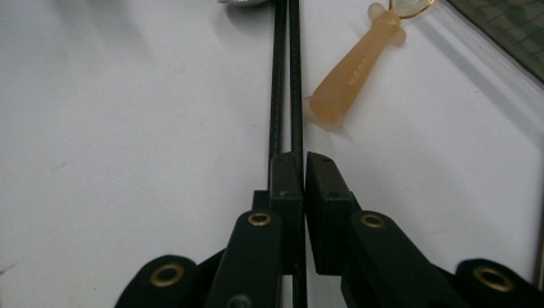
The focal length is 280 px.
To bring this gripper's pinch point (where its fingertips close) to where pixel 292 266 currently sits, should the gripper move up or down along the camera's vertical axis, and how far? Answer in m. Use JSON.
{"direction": "down", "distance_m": 0.024}

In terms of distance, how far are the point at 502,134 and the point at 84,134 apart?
0.665ft

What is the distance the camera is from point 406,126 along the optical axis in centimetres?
13.6

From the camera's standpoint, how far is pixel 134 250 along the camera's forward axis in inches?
4.38

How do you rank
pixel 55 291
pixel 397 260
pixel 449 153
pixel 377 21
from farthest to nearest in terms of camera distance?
pixel 377 21 > pixel 449 153 > pixel 55 291 > pixel 397 260

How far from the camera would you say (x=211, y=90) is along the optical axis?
0.14 meters

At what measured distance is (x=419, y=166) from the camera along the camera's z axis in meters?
0.13

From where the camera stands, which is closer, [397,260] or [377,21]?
[397,260]

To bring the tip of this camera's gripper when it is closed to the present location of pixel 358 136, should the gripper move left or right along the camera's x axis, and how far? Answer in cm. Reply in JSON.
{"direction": "right", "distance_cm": 3.3}

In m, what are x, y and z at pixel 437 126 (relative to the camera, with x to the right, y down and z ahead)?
(0.081, -0.014, 0.136)

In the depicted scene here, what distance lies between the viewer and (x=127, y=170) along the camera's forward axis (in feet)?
0.41

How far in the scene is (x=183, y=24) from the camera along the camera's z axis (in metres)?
0.16

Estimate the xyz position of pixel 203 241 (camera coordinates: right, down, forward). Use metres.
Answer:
(-0.028, 0.036, 0.113)

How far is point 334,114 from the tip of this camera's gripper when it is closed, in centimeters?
3.6

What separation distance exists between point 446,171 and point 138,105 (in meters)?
0.15

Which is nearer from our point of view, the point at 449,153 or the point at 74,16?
the point at 449,153

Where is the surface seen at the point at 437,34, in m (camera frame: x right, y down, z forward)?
(0.097, -0.070, 0.162)

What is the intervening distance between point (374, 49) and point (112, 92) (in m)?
0.14

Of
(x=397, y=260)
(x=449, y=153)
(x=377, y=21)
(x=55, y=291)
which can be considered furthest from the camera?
(x=377, y=21)

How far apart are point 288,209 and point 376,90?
3.91 inches

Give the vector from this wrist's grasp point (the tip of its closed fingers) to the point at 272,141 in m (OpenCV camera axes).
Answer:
(-0.008, -0.012, 0.019)

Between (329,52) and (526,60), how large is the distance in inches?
4.10

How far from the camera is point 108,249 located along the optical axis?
111 mm

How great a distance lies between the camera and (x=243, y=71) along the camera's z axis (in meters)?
0.15

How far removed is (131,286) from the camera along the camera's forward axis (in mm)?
52

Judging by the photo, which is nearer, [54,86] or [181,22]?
[54,86]

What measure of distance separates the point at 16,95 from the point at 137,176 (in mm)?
84
